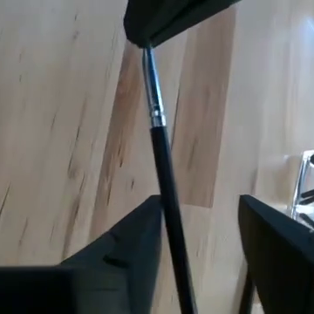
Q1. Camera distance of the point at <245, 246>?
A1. About 0.096 m from the camera.

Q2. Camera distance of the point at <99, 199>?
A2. About 0.170 m from the camera.

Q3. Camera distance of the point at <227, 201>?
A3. About 0.216 m from the camera.

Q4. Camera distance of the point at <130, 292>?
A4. About 0.061 m from the camera.

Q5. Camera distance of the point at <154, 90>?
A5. About 0.106 m from the camera.

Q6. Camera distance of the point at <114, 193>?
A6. About 0.175 m from the camera.

